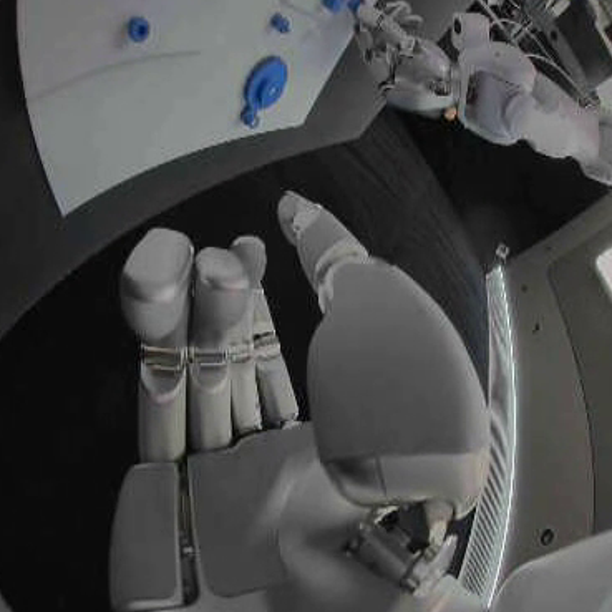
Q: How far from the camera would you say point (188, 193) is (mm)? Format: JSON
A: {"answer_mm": 287}
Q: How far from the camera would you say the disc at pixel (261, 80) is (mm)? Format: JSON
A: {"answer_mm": 197}
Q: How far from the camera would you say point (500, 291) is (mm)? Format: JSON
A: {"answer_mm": 1800}
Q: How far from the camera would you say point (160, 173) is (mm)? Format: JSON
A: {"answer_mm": 213}
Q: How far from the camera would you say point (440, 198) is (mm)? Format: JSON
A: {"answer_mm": 1991}
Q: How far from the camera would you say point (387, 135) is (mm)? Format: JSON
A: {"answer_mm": 1747}
